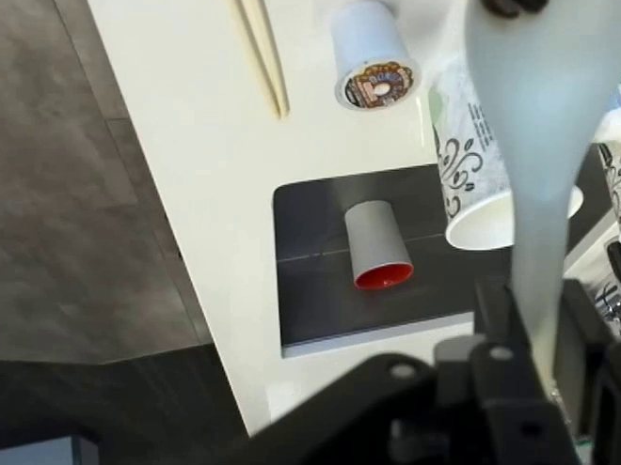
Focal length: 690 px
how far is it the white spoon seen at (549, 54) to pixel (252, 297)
It's about 616mm.
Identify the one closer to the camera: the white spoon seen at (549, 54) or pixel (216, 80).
The white spoon seen at (549, 54) is closer.
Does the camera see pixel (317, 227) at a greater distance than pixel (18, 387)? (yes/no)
no
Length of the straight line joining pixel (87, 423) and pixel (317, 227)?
I get 3734mm.
